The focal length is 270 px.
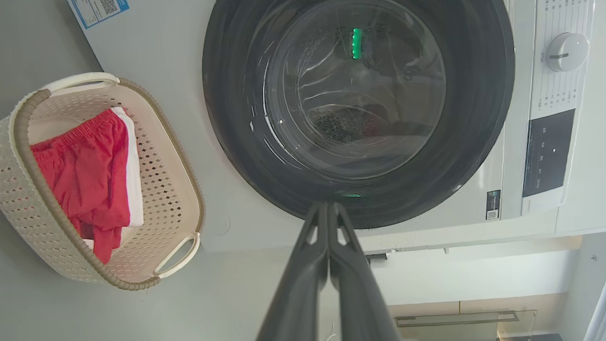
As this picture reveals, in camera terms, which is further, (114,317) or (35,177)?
(114,317)

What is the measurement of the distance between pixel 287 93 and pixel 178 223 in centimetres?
29.1

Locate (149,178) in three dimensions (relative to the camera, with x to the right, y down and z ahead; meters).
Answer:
(-0.267, 0.013, 0.489)

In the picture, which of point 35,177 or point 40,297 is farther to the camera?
point 40,297

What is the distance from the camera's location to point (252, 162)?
0.47 m

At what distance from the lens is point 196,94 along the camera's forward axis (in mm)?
478

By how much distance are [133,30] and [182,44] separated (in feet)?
0.28

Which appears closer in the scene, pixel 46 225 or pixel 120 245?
pixel 46 225

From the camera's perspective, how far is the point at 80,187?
0.39 m

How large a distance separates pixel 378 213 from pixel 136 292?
0.48 metres

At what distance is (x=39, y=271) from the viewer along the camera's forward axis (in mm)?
380

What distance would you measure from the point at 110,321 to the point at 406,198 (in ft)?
1.77

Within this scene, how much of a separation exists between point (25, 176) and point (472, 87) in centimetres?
53.4

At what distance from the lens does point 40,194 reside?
0.28 meters

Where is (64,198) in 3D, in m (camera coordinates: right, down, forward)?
(-0.318, 0.037, 0.373)

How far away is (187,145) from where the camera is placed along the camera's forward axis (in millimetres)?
533

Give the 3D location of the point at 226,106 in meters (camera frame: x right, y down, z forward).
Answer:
(-0.119, -0.100, 0.429)

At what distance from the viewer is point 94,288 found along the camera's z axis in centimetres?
45.5

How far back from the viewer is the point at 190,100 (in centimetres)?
48.6

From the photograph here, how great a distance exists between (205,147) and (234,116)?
128 mm

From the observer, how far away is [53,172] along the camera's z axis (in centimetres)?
36.8
